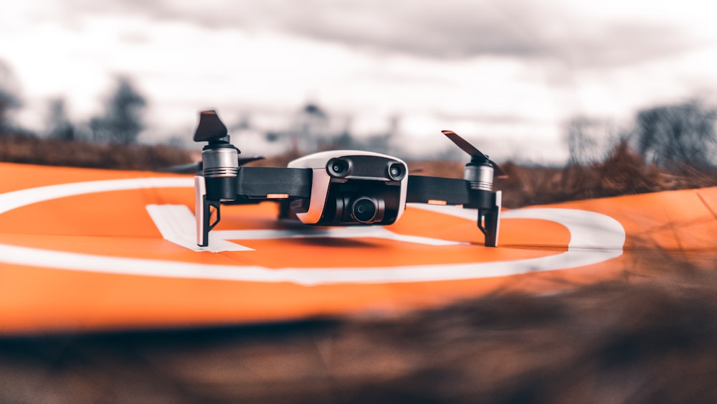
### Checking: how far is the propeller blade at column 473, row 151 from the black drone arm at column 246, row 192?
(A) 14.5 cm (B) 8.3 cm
A

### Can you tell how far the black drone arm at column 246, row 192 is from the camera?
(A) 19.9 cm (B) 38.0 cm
B

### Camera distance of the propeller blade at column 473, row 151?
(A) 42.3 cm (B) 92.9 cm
A

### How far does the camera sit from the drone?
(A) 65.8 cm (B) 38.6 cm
B

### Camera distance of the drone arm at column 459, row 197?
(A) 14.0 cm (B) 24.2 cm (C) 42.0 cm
C

